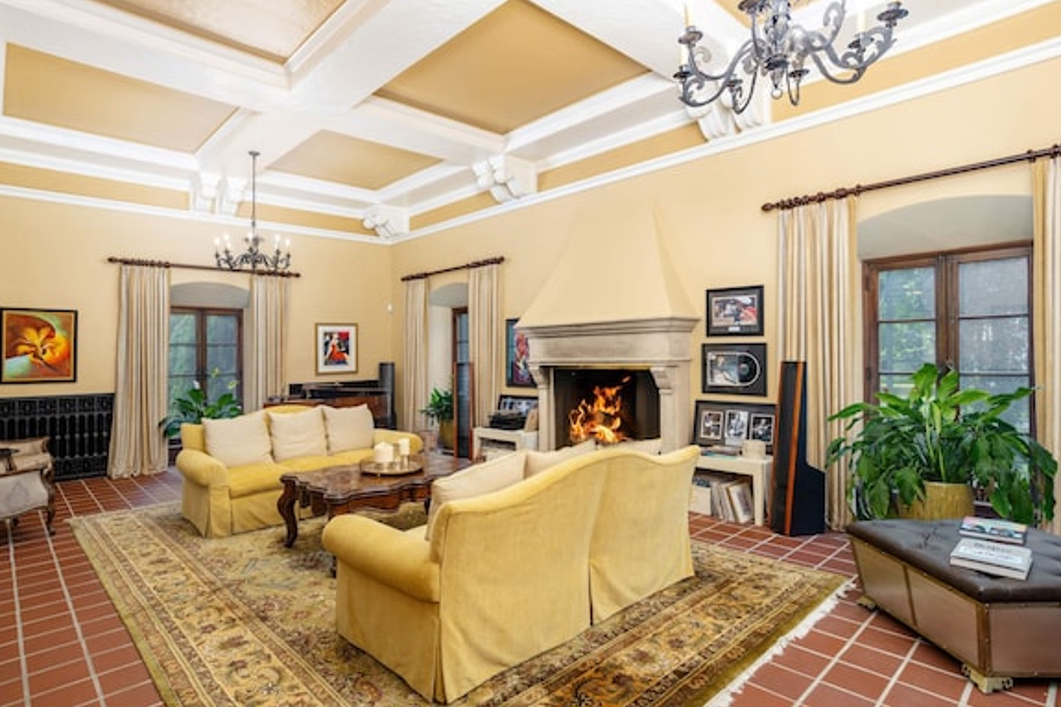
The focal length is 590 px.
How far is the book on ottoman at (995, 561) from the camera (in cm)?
256.6
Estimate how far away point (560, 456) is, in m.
2.952
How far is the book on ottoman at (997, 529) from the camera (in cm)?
282.0
